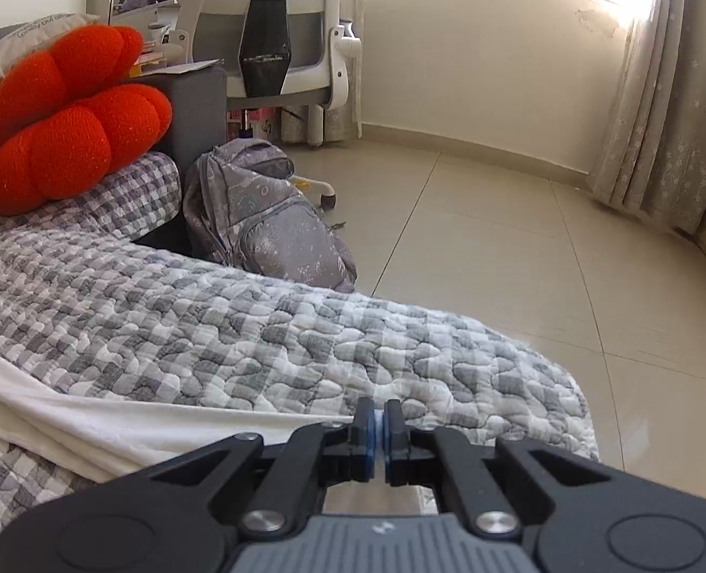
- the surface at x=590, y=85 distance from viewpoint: 152.8 centimetres
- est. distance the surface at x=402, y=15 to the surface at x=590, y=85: 100.5 centimetres
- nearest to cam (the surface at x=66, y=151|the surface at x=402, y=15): the surface at x=66, y=151
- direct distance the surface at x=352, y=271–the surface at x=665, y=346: 90.1 centimetres
